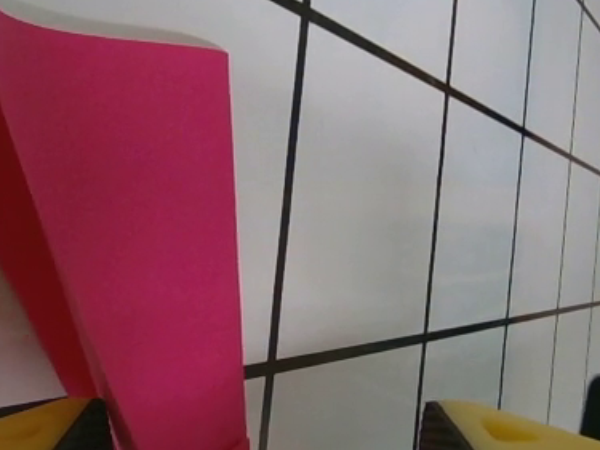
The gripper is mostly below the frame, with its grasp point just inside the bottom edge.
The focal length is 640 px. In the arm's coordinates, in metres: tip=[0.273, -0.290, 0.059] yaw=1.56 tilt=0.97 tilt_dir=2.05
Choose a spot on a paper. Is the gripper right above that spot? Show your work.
Paper: at (117, 226)
Spot straight below the gripper: (66, 361)
Offset right in the picture ≈ 0.011 m
Offset up in the picture ≈ 0.026 m
Picture right, in the arm's axes = (cos(yaw), sin(yaw)) = (cos(1.56), sin(1.56)) = (0.011, 1.000)
Picture up, in the arm's axes = (-sin(yaw), cos(yaw)) = (-1.000, 0.011)
Move = offset right · picture right + offset up · picture up = 0.011 · (0.011, 1.000) + 0.026 · (-1.000, 0.011) = (-0.026, 0.011) m
Target = tip + move = (0.273, -0.290) + (-0.026, 0.011) = (0.247, -0.279) m
Length of the move = √((-0.026)² + 0.011²) = 0.028 m
Lined up (within 0.02 m)? 0.028 ≥ 0.02, so no
